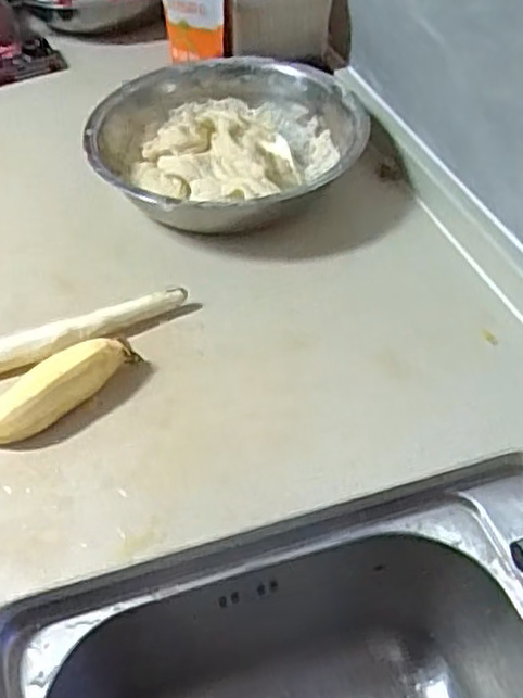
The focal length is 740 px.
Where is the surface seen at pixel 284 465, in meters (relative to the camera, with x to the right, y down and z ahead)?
(0.018, 0.091, 0.582)

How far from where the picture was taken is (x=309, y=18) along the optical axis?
915 millimetres

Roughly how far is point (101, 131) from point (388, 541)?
505mm

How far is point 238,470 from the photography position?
0.58 m

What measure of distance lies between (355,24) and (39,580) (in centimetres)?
72.3

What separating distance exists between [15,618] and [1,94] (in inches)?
29.49

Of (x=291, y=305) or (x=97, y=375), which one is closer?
(x=97, y=375)

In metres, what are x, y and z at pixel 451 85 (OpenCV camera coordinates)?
(0.182, -0.254, 0.730)

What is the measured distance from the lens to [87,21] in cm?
104.4

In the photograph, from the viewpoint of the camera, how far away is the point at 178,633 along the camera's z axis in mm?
584

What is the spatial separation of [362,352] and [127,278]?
0.24 meters

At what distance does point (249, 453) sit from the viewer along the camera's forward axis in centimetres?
59.1

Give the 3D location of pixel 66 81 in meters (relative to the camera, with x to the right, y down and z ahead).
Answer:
(-0.275, -0.376, 1.021)

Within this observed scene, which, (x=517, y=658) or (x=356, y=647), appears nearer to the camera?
(x=517, y=658)

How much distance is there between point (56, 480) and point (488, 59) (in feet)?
1.72

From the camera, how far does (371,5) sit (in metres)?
0.86

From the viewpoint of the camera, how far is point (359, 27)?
89.2 centimetres

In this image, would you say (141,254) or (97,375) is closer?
(97,375)

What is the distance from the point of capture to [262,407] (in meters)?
0.62

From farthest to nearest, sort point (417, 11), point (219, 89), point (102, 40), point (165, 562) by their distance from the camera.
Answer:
point (102, 40), point (219, 89), point (417, 11), point (165, 562)

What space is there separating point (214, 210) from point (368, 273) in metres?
0.17

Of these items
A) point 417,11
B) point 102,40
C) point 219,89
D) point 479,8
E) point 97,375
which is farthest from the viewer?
point 102,40

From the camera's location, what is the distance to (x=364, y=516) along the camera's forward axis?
58.4 cm
